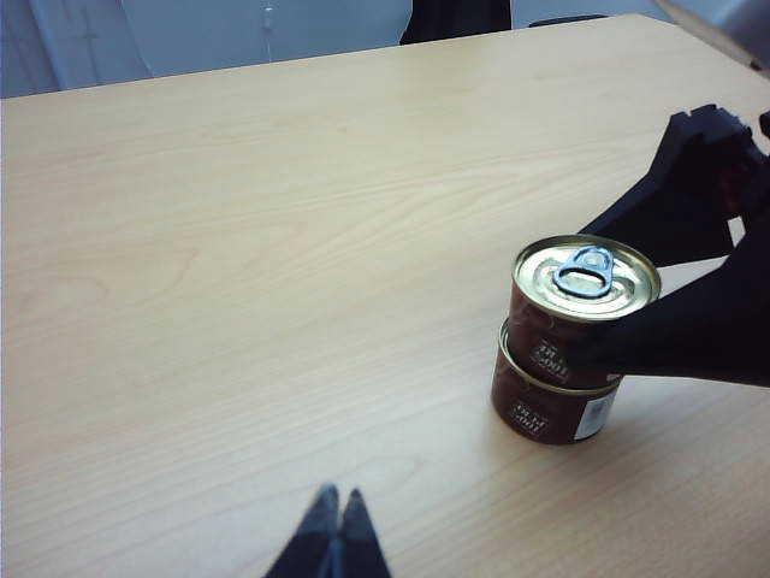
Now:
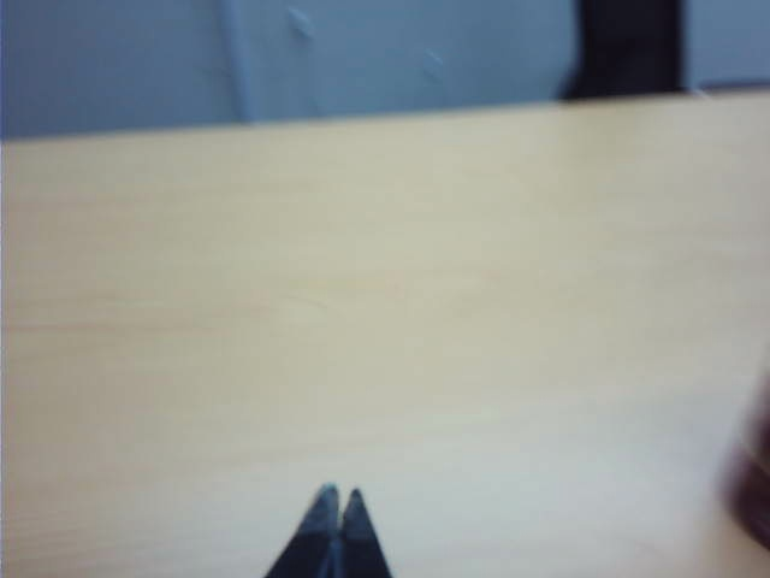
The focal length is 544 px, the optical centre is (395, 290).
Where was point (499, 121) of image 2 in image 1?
[315, 67]
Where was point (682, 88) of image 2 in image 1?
[511, 28]
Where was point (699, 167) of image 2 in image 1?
[503, 100]
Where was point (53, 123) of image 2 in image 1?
out of view
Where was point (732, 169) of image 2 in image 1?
[532, 99]
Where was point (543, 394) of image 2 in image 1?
[335, 334]
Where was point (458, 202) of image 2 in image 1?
[265, 153]
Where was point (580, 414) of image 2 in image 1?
[369, 348]
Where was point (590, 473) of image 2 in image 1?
[373, 403]
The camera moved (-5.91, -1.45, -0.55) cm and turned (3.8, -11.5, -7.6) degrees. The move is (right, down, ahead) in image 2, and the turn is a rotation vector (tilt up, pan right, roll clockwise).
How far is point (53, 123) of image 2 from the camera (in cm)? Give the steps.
Match in image 1: out of view, so can't triangulate
Estimated depth ≈ 180.7 cm
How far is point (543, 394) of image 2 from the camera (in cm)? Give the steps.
Match in image 1: (335, 334)
Lens distortion: small
Without the rotation = (335, 334) rotated by (-3.8, 11.5, 7.6) degrees = (437, 369)
Disparity in x = 437 - 543 = -106 px
Pixels from centre = 437 - 395 = 42 px
Depth = (focal length * move right - pixels from centre * move ahead) / disparity = (544 * (-5.91) - 42 * (-0.55)) / (-106) = (-3215.04 - (-23.1)) / (-106) = -3191.94 / (-106) = 30.1 cm
